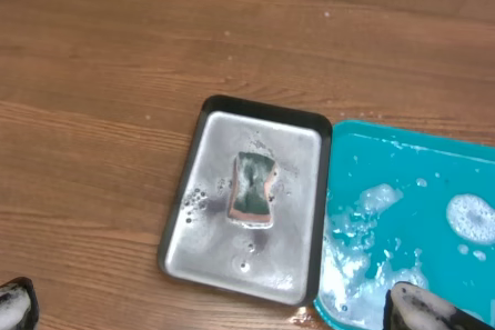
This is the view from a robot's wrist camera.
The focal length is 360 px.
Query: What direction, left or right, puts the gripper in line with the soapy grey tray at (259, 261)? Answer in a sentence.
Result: The soapy grey tray at (259, 261) lies to the gripper's right.
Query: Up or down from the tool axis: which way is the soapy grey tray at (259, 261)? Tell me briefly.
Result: It's down.
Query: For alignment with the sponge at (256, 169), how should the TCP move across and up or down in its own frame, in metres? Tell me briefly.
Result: It's 0.059 m right and 0.138 m down.
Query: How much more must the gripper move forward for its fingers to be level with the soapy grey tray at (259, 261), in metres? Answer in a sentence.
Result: The forward offset of the soapy grey tray at (259, 261) from the gripper's fingertips along the gripper's axis is 0.276 m.
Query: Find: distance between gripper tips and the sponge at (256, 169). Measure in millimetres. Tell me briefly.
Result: The sponge at (256, 169) lies roughly 390 mm from the fingertips.
